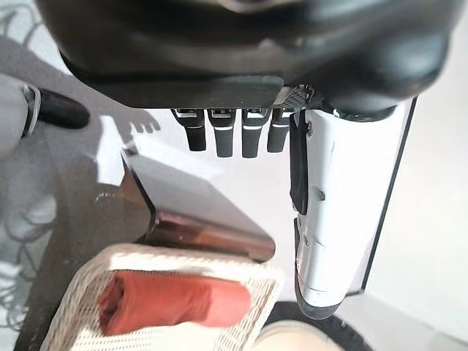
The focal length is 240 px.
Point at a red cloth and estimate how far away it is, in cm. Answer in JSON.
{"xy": [172, 303], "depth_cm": 30.7}
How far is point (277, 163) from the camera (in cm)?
92.4
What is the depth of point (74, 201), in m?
0.558
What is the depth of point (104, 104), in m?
0.569
